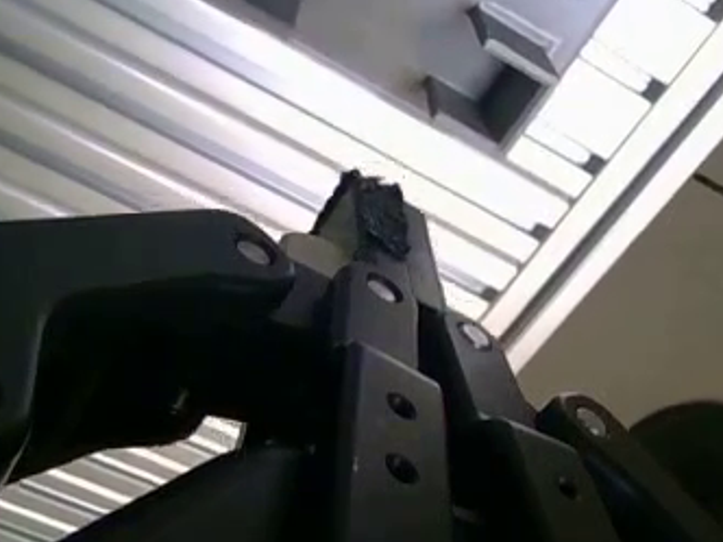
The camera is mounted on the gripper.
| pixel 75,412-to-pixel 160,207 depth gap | 0.293 m |
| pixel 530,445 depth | 0.096 m |
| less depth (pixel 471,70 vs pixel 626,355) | pixel 471,70 |
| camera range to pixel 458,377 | 0.112 m |
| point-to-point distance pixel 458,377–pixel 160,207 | 0.296 m |
